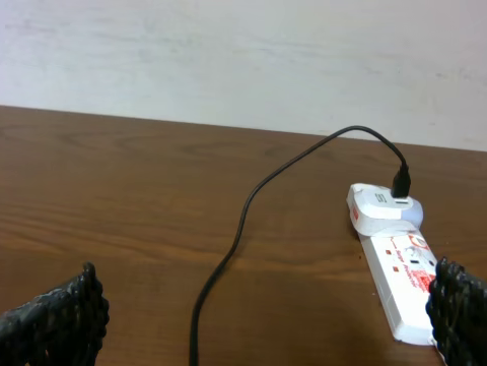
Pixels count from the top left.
**Question:** does the white adapter seen at (385,217) fall within 40 centimetres of gripper tips
Return JSON.
**Answer:** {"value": true}

**Question:** Could you estimate how far the black plug seen at (401,179) is from the fingertips of the gripper, in cm? Return JSON.
**Answer:** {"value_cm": 28.6}

